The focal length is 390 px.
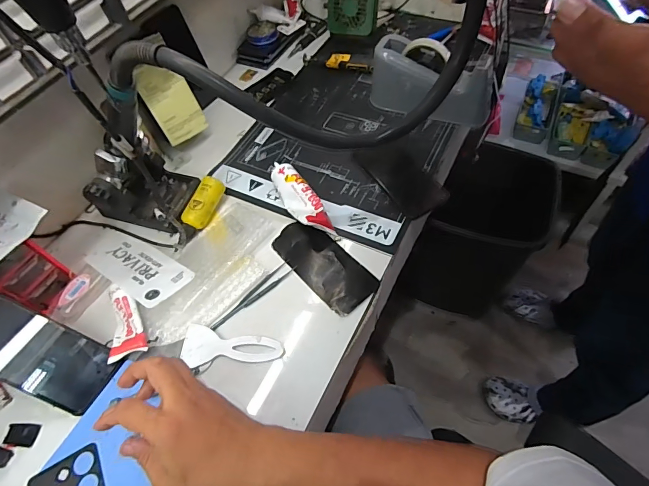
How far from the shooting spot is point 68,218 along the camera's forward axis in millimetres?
626

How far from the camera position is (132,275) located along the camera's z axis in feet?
1.769

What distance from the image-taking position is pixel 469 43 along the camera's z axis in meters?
0.354

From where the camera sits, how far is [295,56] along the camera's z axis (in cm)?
83.5

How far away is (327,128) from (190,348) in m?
0.421

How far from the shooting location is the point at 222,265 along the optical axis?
0.539 metres

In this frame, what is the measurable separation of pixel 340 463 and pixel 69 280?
0.442 metres

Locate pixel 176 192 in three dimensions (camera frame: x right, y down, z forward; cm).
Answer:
(-23.0, -7.8, 62.6)

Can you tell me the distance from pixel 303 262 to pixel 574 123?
113.8cm

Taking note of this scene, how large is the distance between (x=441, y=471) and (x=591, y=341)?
57.9 centimetres

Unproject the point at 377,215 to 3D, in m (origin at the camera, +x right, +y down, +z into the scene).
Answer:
(0.080, -0.040, 0.576)

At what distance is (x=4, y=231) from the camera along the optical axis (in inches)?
18.88

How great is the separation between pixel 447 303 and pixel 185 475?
1094mm

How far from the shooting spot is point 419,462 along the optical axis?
0.350 m

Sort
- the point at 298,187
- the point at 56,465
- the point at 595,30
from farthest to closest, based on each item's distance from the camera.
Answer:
the point at 298,187, the point at 56,465, the point at 595,30

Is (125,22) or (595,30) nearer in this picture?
(595,30)

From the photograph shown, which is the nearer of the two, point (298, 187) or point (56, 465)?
point (56, 465)

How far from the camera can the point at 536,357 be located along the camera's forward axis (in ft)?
3.691

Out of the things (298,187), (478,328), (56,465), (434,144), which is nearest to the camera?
(56,465)

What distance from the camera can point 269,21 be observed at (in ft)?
2.704

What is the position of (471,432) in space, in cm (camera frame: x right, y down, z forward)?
(41.8, 53.8, 108.5)

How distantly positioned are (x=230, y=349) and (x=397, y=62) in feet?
1.710

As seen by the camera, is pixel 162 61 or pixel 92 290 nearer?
pixel 162 61
